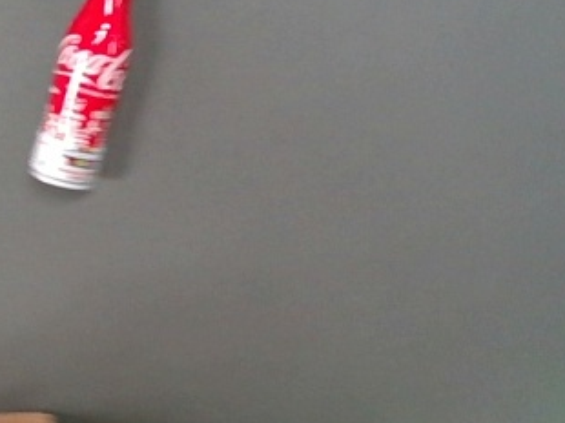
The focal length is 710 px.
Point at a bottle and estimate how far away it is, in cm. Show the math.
Location: (95, 46)
Edge pixels: (59, 56), (124, 74)
Apparent size = √((124 - 59)² + (74 - 56)²) = 67 px
Actual size ≈ 5.2 cm
Depth = focal length · actual size / apparent size = 710 · 5.2 / 67 = 55.1 cm
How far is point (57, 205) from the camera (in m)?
0.60
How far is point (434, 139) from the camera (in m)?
0.58
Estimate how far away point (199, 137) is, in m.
0.59
